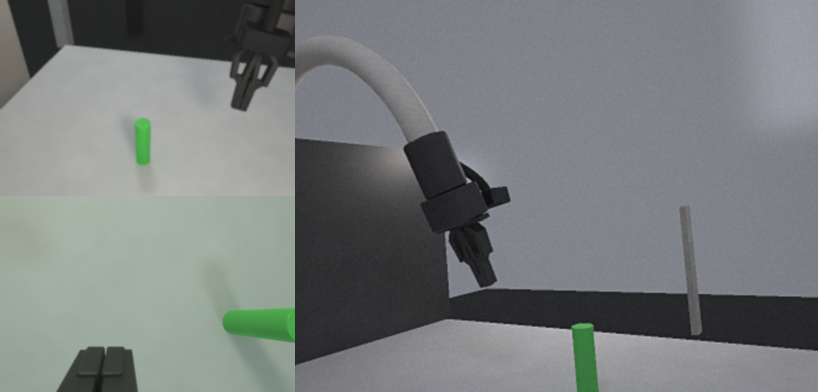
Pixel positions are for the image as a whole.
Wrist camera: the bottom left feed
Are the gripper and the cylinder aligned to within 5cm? no
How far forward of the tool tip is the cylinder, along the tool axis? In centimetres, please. 7.9
